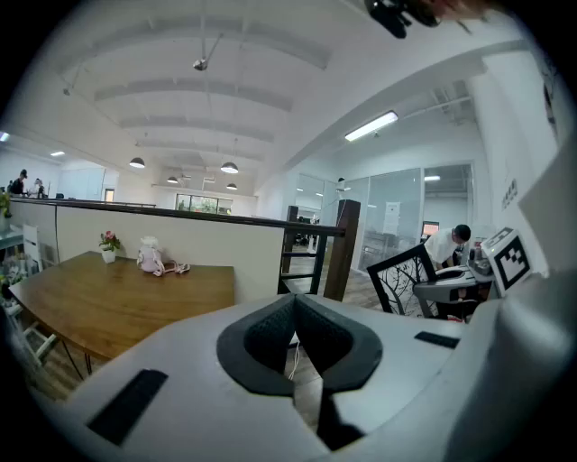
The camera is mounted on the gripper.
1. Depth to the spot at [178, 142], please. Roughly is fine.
3.3 m
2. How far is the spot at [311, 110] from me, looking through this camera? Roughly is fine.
1.7 m
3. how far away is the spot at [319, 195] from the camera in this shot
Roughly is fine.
4.0 m
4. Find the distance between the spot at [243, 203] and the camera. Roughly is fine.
5.5 m
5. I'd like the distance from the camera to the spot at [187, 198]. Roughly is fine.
4.8 m
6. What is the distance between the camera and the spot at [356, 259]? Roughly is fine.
3.2 m
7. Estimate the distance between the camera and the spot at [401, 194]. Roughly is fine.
2.3 m
